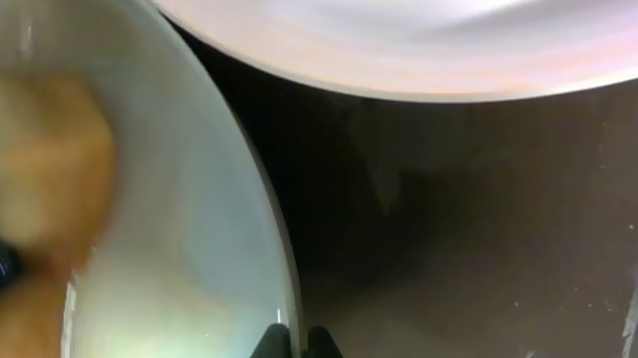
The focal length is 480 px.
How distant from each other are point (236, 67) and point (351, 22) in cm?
3.2

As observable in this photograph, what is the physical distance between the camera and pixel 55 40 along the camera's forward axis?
0.125 meters

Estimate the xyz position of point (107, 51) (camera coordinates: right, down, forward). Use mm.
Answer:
(-54, -33, 120)

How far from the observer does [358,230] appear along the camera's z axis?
0.110m

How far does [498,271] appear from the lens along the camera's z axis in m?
0.101

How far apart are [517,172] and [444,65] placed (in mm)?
28

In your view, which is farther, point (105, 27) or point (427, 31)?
point (105, 27)

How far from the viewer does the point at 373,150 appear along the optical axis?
0.105 m

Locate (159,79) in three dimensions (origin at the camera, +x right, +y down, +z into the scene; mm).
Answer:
(-39, -25, 115)

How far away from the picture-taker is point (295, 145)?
0.366 feet

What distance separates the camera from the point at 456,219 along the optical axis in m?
0.102

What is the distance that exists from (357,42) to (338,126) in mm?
21

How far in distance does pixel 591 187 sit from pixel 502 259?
0.071ft

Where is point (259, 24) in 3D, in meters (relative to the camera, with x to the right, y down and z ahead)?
(-0.012, -0.030, 0.093)

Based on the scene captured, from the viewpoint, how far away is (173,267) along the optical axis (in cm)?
11.9

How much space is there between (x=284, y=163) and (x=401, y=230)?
1.22 inches

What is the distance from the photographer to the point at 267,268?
108mm

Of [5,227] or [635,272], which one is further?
[5,227]

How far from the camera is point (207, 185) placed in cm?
11.3

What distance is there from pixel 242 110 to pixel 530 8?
0.211ft
